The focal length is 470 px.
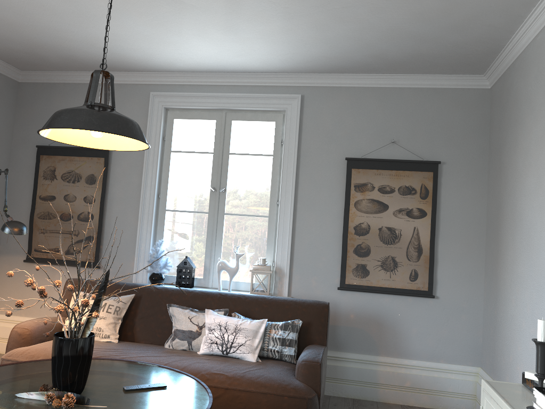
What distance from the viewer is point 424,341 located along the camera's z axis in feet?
12.8

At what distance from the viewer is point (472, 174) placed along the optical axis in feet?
12.9

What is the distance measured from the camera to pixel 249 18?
126 inches

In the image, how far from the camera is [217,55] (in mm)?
3906

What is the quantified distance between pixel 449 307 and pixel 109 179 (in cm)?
325

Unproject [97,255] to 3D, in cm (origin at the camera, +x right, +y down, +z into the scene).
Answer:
(-163, 47, 441)

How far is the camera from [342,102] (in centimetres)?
418

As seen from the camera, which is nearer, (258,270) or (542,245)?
(542,245)

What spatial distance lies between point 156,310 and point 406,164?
236cm

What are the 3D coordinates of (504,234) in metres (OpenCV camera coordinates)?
(1.67, 0.22, 3.39)

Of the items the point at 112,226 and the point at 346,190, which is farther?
the point at 112,226

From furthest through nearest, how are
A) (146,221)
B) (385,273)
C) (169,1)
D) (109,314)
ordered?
(146,221), (385,273), (109,314), (169,1)

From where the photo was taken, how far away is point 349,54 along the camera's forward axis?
369 centimetres

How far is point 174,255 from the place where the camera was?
437 centimetres

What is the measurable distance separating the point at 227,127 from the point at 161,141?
64cm

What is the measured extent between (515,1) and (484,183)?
158 centimetres

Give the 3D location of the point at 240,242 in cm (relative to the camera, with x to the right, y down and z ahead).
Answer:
(-29, 34, 427)

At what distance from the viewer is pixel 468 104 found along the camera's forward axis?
399 centimetres

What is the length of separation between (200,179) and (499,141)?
2547mm

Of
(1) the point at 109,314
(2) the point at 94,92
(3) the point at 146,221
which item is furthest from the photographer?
(3) the point at 146,221

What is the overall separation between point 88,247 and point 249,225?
5.04ft

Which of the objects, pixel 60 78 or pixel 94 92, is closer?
pixel 94 92

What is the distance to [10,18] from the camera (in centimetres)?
348
